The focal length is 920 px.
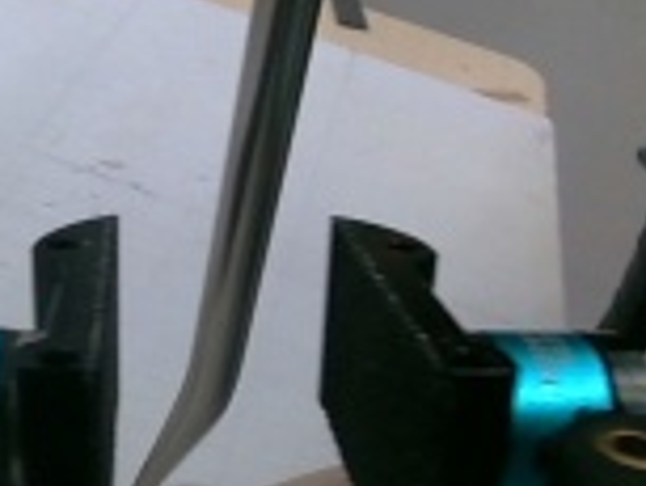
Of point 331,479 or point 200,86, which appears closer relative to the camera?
point 331,479

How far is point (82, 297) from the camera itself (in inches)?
3.41

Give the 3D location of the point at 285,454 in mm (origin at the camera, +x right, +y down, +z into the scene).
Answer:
(-14, 72, 318)

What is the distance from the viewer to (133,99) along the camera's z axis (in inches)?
17.65

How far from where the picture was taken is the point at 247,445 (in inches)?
12.41

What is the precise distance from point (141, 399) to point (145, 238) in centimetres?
8.5

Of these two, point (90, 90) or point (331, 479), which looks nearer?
point (331, 479)

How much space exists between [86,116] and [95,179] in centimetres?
4.8

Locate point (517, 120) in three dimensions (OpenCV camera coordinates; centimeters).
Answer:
(10.6, -7.0, 55.4)

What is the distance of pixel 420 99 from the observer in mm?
537

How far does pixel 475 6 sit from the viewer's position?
230.9 centimetres

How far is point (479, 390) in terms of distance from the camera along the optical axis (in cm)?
8.2

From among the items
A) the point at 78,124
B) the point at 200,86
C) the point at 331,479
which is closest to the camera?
the point at 331,479

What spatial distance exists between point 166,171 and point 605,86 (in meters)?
1.91

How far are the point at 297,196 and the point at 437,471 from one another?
35.2 centimetres

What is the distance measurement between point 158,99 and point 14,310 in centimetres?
16.6

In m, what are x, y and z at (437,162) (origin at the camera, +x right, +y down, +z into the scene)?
(0.055, -0.041, 0.493)

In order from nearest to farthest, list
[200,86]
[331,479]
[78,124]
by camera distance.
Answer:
[331,479] < [78,124] < [200,86]

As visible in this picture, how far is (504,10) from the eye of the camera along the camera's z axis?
233.3cm

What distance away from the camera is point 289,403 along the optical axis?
0.34m

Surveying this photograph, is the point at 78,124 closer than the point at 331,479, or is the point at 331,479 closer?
the point at 331,479

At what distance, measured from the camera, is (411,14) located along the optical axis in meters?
2.17

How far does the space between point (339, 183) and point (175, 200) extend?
3.45 inches
